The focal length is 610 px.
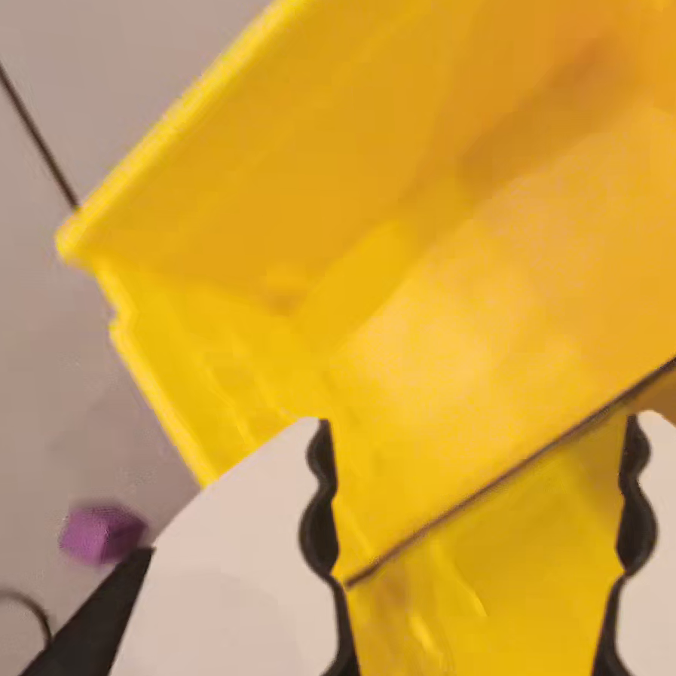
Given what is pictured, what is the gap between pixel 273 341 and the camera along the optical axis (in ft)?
0.933

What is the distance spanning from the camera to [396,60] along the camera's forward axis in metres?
0.230

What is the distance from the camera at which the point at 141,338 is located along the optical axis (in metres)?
0.220

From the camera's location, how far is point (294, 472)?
0.107 metres

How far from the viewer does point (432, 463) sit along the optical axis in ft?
0.869

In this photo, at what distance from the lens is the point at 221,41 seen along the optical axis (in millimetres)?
353

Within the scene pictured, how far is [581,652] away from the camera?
221 millimetres

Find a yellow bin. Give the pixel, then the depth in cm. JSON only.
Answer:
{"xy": [578, 181], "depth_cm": 25.5}

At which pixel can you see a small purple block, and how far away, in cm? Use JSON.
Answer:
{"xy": [100, 533], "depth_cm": 33.0}

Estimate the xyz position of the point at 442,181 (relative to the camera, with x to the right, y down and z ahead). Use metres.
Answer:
(0.049, -0.065, 0.284)

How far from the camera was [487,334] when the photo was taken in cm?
26.3
